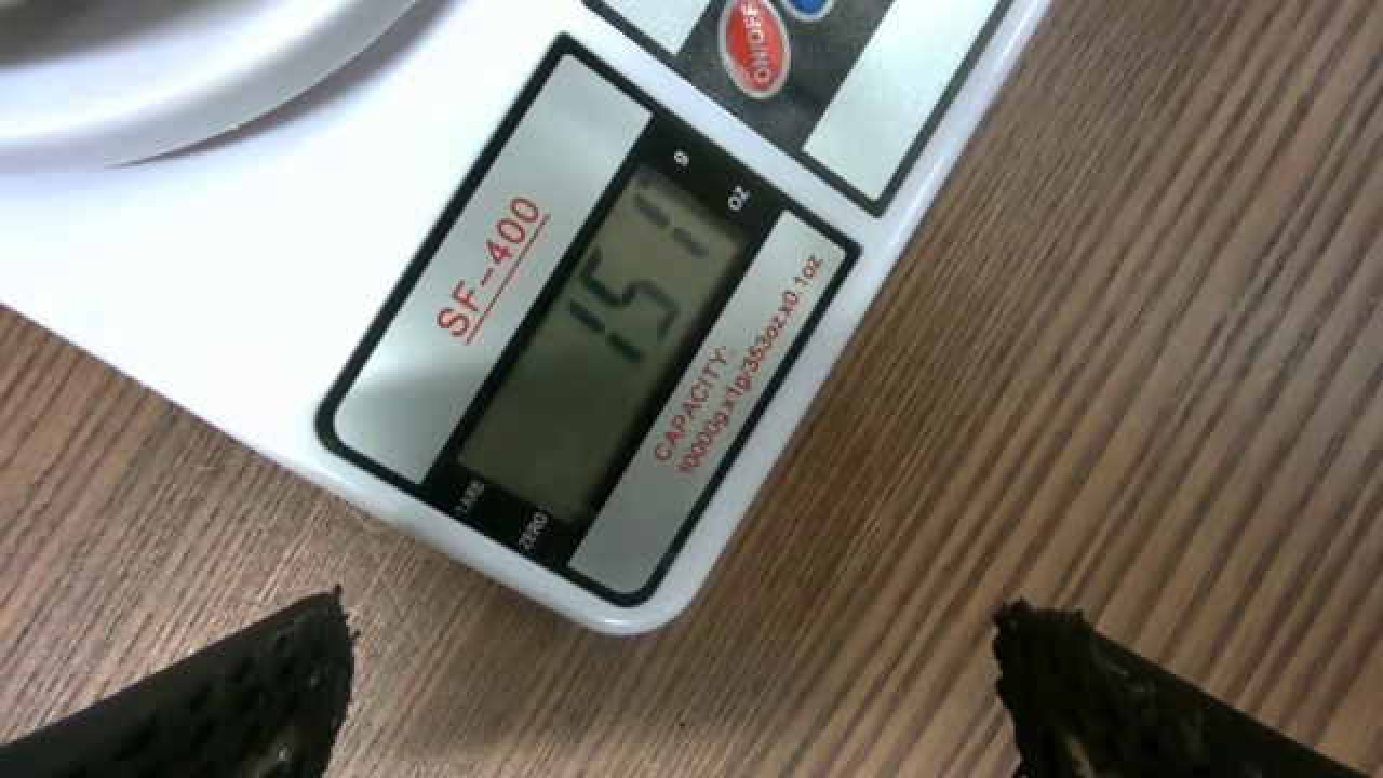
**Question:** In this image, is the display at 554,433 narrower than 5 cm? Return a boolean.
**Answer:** True

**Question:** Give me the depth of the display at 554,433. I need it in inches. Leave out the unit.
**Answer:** 4.1

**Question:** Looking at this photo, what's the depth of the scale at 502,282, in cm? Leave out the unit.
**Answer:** 10.1

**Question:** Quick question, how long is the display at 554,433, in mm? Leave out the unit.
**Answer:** 51

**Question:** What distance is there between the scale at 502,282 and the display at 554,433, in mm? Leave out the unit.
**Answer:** 23

